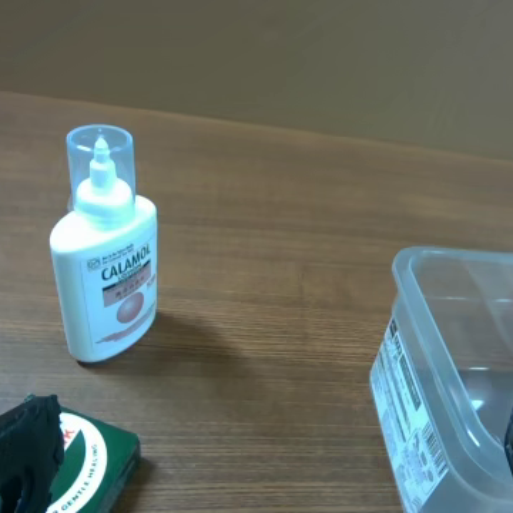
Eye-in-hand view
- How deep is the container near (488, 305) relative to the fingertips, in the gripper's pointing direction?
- 17.4 centimeters.
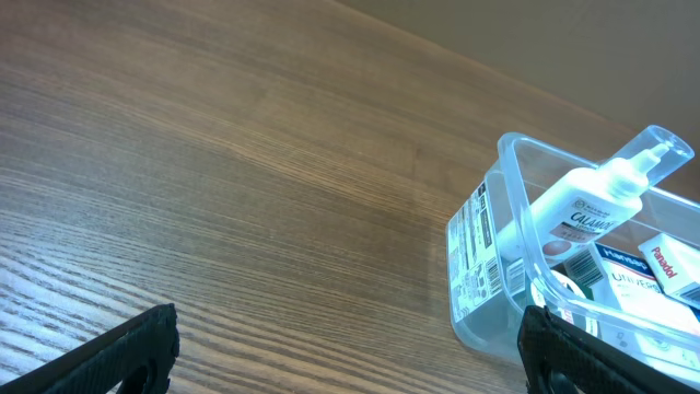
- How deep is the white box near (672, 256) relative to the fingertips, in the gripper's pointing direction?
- 15.9 centimeters.
